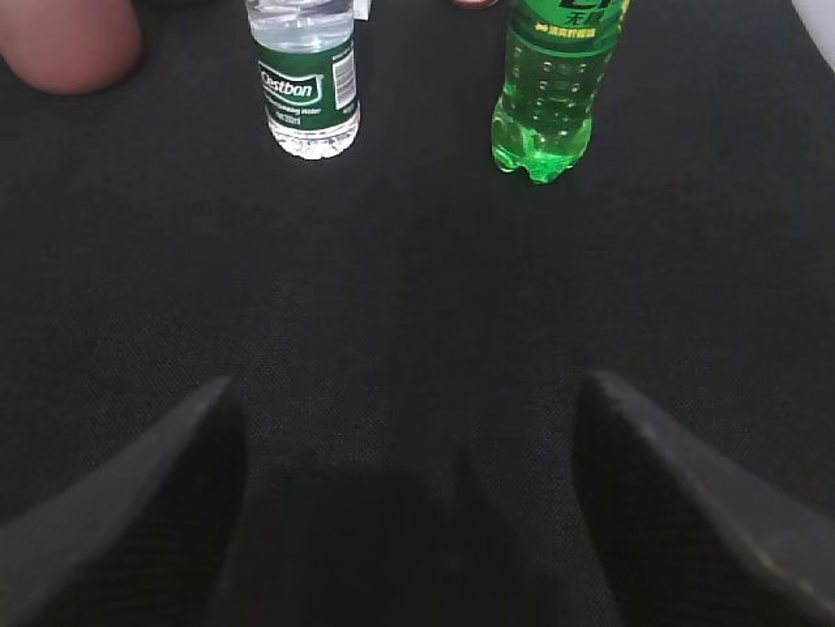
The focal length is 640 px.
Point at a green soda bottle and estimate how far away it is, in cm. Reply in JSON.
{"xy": [556, 86], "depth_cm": 27.5}
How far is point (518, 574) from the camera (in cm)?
21.6
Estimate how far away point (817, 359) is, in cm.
27.4
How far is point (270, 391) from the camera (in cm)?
25.6
